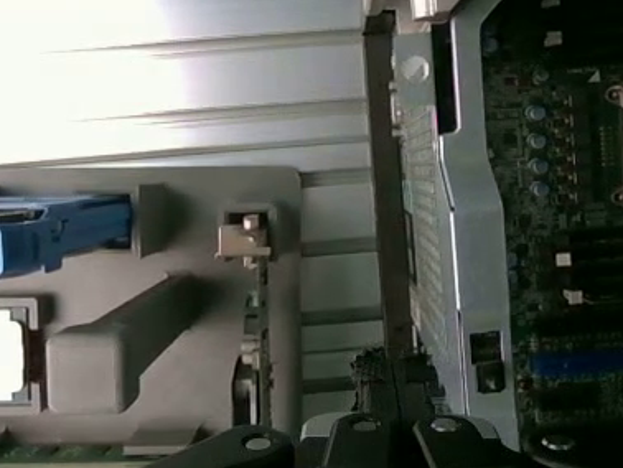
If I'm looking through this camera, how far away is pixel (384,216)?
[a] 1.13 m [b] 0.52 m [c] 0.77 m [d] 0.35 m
d
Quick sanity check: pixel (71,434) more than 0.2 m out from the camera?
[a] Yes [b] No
a
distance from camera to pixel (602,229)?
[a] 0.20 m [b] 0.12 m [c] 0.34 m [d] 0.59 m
c
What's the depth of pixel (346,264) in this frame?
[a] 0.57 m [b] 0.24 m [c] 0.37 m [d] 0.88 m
c
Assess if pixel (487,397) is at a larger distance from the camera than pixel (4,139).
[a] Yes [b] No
b
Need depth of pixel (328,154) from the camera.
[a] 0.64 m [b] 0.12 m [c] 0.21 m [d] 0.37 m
d
